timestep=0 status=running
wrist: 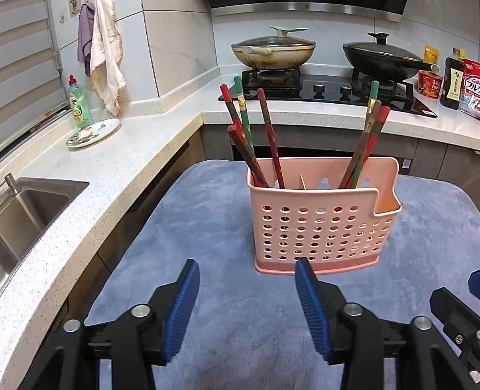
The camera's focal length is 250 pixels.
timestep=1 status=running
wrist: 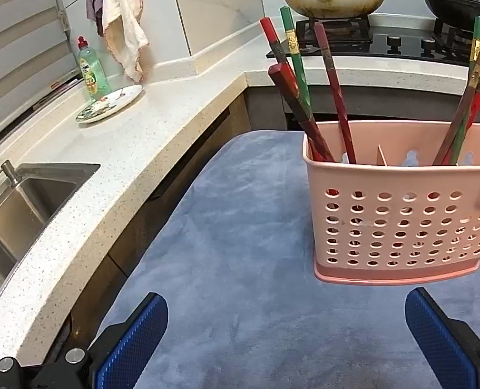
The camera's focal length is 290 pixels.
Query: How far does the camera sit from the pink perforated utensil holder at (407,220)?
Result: It's roughly 19.7 cm from the lens.
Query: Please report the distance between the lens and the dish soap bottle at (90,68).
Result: 77.7 cm from the camera.
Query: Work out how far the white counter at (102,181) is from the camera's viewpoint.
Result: About 42.1 cm from the camera.
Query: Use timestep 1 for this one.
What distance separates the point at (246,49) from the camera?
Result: Looks like 85.9 cm.
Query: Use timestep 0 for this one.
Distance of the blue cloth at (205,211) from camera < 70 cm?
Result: Yes
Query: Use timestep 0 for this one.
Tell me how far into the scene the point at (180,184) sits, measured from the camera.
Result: It's roughly 51.9 cm from the lens.
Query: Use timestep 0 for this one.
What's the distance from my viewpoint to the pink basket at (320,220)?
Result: The depth is 25.8 cm.
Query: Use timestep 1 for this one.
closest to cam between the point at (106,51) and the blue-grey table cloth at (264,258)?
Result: the blue-grey table cloth at (264,258)
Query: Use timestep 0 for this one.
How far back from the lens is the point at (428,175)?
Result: Somewhere near 64.7 cm.
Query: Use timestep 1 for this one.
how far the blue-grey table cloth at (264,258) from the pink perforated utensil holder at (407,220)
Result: About 16.6 cm, straight-line.
